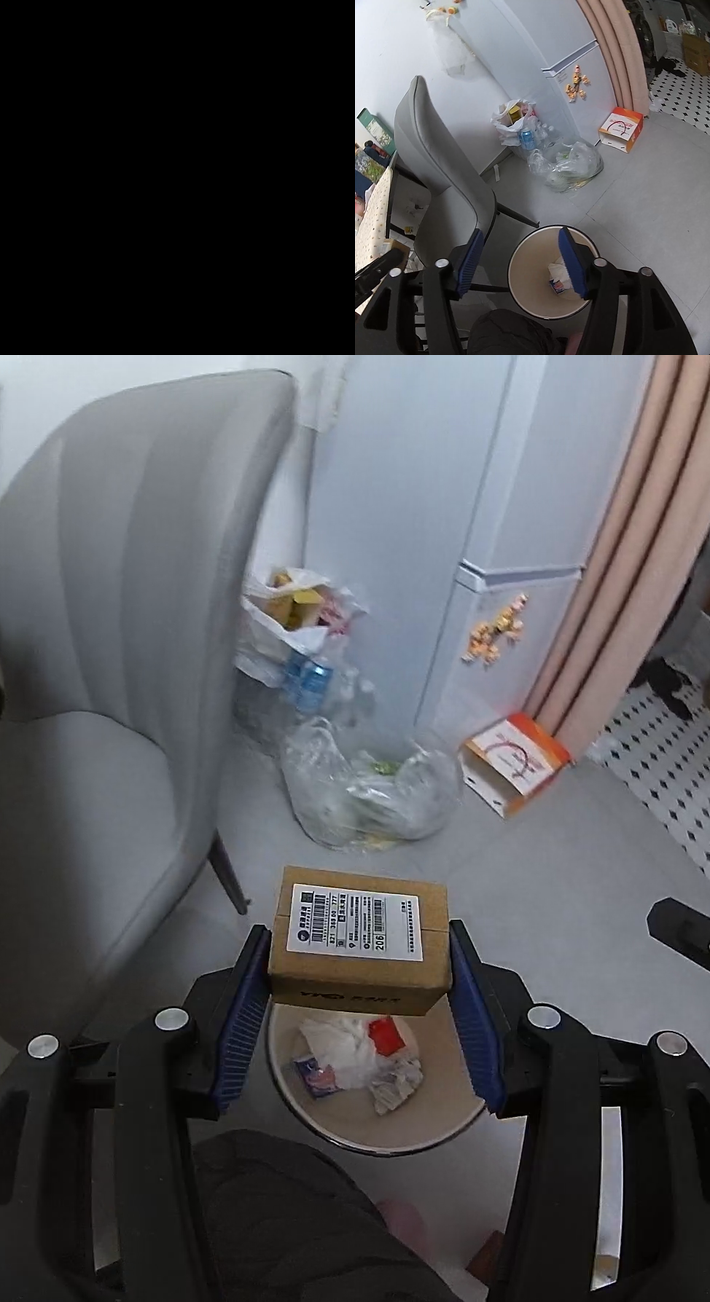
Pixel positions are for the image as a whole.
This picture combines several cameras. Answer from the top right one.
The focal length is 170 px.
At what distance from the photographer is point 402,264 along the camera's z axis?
0.127 meters

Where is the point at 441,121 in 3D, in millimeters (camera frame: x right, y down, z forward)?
(-268, -171, 429)

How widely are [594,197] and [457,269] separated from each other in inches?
33.74

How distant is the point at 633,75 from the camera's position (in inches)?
27.11

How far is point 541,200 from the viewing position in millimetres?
989

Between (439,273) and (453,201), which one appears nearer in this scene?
(439,273)

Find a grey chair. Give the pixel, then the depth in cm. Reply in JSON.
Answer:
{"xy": [443, 175], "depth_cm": 40.6}

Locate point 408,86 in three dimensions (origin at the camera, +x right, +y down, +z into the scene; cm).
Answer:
(-72.1, -56.4, 68.9)

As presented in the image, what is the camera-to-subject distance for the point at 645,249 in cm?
57.5

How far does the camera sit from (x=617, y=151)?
0.919 metres

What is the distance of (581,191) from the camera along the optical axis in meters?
0.896

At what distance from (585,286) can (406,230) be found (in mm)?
1473

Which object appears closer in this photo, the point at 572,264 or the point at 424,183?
the point at 572,264

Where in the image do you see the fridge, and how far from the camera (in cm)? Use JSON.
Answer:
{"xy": [574, 55], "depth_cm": 61.9}

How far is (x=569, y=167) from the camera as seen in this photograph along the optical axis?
79.1cm

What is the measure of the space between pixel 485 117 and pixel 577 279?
1.180 m

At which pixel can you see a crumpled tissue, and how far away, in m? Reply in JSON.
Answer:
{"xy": [558, 270], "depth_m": 0.531}

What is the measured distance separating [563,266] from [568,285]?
74 mm

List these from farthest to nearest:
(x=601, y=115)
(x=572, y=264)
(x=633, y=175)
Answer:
(x=601, y=115)
(x=633, y=175)
(x=572, y=264)

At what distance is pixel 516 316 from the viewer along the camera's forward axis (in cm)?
29.9
